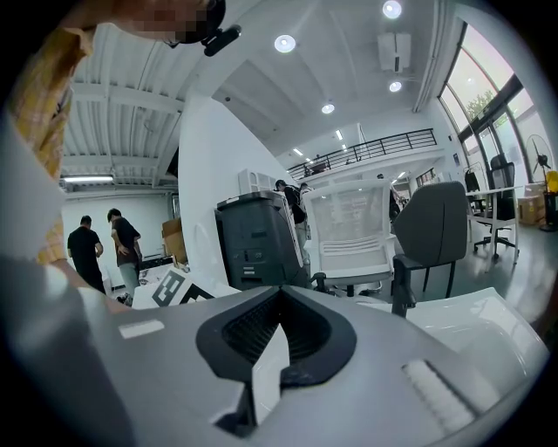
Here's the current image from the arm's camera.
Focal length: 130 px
What's the depth of the surface at [176, 121] in this frame (feet)? Tell me briefly.
About 4.1ft from the camera.

What's the depth of the surface at [358, 125] in this frame (feet)? Tell me briefly.
About 14.1ft from the camera.

What's the depth of the surface at [320, 185] in this frame (feet)? Tell me briefly.
About 18.6ft from the camera.

What's the depth of the surface at [234, 238] in this frame (feet)? Tell me briefly.
About 3.4ft from the camera.

What's the depth of the surface at [372, 118] in this frame (feet)? Tell me briefly.
About 12.6ft from the camera.

What's the depth of the surface at [221, 256] in this frame (feet)? Tell me briefly.
About 3.5ft from the camera.

